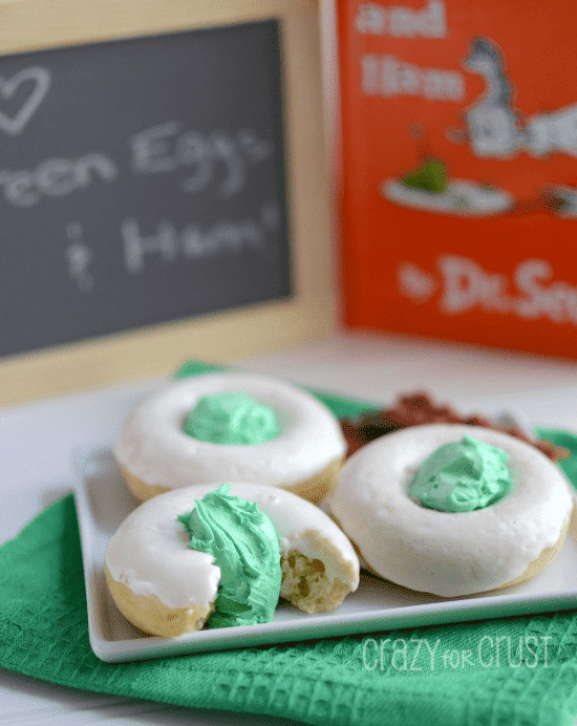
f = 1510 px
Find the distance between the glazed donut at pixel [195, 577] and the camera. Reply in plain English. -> Roughly 45.8 cm from the viewpoint.
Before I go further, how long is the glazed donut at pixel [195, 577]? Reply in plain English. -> 7.8 cm.
